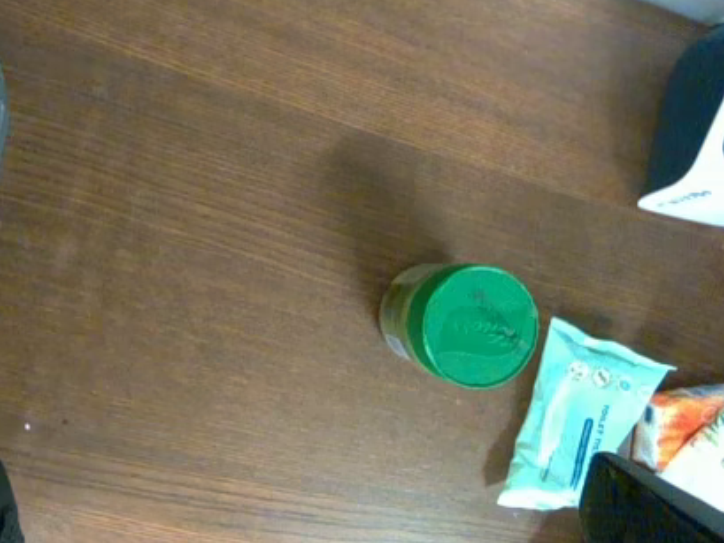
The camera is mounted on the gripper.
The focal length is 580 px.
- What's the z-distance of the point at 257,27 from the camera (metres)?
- I'd say 0.365 m.
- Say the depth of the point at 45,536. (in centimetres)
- It's about 33.2 cm away.
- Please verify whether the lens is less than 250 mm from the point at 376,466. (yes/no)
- no
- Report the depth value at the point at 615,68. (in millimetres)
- Looks like 428 mm.
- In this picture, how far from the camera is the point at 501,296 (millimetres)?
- Looks like 307 mm.
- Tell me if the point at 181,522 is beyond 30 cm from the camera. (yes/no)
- yes
